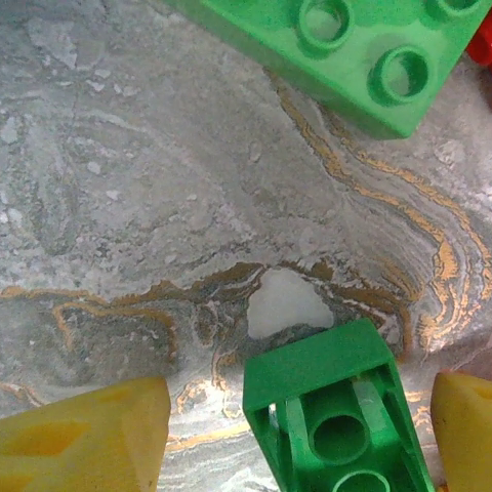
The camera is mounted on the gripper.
wrist camera: gripper needs up or down to point at the bigger green lego seen at (360, 42)? Answer in a sentence. In the camera picture, the vertical way to aim at the bigger green lego seen at (360, 42) is up.
By how much, and which way, is the small green lego seen at (334, 419) off to the side of the gripper? Answer in a sentence. The side offset from the fingertips to the small green lego seen at (334, 419) works out to 8 mm right.
Tell me how much farther the gripper must advance to line up with the bigger green lego seen at (360, 42). Answer in a sentence. Along the tool axis, the bigger green lego seen at (360, 42) sits beyond the tool tip by 8 mm.
Before grasping the bigger green lego seen at (360, 42), should you move the gripper right? Answer yes or no. yes
